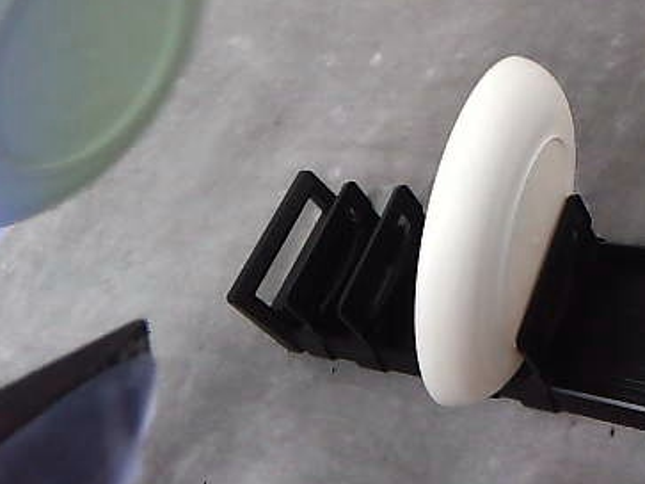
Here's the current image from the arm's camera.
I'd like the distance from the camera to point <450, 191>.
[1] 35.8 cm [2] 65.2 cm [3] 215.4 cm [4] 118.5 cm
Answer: 1
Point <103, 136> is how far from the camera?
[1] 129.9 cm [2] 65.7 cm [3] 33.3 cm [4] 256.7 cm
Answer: 3
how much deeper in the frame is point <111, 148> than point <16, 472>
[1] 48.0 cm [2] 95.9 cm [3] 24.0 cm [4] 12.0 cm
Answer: 3
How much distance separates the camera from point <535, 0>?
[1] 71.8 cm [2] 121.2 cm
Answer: 1
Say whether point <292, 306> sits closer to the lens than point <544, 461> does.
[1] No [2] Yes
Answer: 1
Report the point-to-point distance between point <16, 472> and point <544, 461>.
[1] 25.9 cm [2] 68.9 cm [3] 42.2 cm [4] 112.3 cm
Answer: 3
